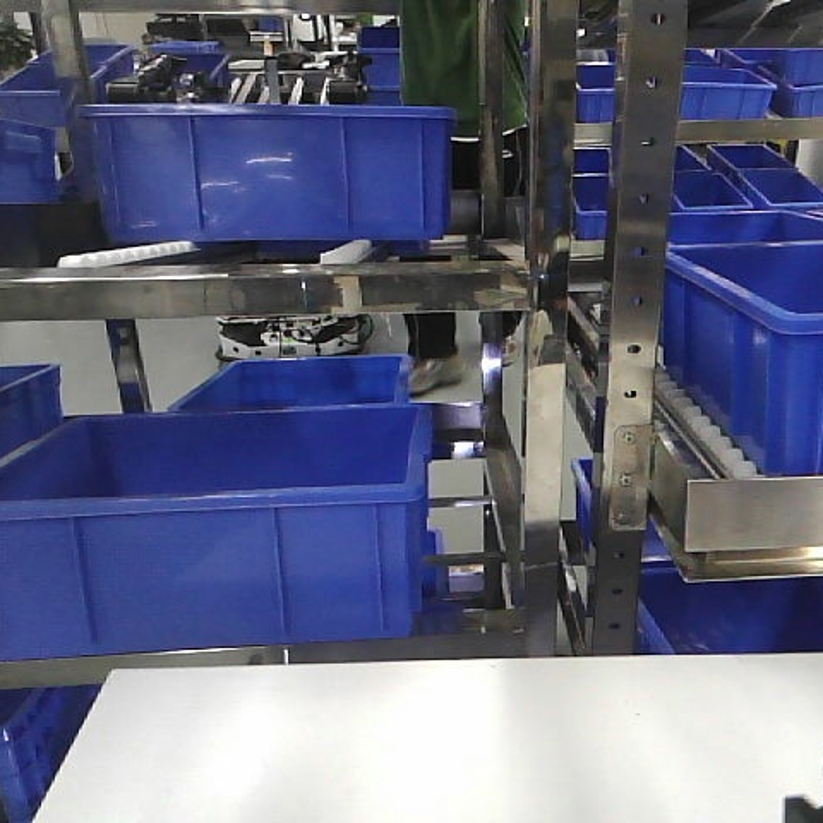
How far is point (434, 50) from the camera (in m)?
2.538
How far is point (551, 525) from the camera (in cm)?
101.4
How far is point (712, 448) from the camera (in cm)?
91.2
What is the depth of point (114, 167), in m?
1.099
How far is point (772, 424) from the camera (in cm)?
78.0
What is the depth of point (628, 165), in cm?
75.1
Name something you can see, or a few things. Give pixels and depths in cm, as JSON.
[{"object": "large blue plastic bin", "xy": [215, 527], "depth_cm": 84.7}, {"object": "upper blue plastic bin", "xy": [165, 172], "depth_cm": 111.2}]
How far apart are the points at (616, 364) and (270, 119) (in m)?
0.598
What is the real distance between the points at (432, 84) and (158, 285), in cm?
200.0
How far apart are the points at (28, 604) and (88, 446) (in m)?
0.318
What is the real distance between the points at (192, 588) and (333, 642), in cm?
15.5
